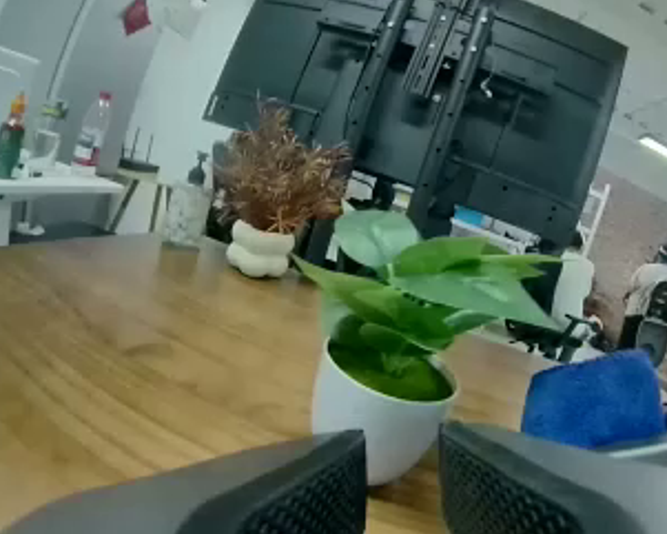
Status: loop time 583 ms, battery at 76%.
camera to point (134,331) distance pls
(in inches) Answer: approx. 12.3 inches
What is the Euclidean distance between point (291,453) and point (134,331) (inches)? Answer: approx. 11.2 inches
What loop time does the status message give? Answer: 583 ms
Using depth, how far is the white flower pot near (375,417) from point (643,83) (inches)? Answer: approx. 153.9 inches
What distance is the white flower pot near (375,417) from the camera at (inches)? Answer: approx. 7.1 inches
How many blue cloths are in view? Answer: One
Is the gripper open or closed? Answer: The gripper is partly open, with a gap between its two fingers.
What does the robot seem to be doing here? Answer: Gripping a small potted plant
